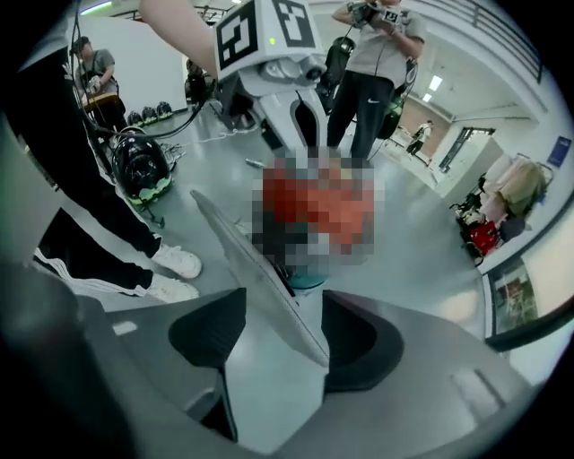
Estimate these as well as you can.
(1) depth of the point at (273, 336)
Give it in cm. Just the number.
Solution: 38.7
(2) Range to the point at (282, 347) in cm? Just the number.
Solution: 37.0
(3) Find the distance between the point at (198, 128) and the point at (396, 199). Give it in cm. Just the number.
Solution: 230.9
